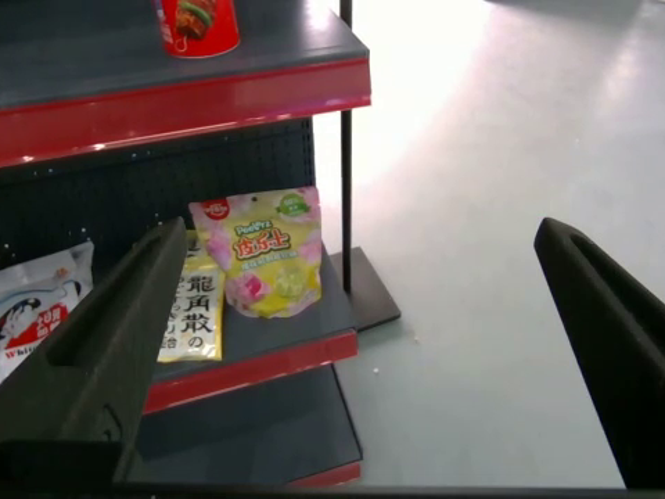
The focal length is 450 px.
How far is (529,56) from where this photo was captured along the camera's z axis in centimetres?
271.5

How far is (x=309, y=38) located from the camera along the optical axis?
1.342ft

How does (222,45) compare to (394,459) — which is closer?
(222,45)

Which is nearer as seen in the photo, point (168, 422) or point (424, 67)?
point (168, 422)

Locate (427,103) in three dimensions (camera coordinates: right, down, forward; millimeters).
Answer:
(472, -736, 2299)

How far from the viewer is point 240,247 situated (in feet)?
2.100

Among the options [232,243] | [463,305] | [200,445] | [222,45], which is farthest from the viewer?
[463,305]

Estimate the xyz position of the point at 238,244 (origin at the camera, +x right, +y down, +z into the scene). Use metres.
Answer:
(-0.133, -0.007, 0.637)

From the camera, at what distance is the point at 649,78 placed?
8.205 ft

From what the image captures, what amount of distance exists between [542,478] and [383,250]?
0.813 m

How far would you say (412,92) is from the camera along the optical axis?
2.377m

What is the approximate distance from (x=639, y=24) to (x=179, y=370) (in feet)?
12.151

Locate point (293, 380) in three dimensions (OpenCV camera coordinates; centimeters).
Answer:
(-10.0, 32.2, 112.0)

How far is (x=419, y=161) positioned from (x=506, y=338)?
896mm

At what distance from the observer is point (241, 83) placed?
36.3 centimetres

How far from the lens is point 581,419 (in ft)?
3.926

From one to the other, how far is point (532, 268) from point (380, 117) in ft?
3.491

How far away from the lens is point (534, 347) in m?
1.341

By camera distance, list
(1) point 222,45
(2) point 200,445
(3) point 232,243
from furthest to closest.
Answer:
(2) point 200,445, (3) point 232,243, (1) point 222,45

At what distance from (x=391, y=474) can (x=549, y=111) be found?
1.919 meters

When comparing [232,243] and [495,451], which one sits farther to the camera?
[495,451]

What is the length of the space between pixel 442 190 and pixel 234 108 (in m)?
1.553

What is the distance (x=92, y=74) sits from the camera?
1.179 ft
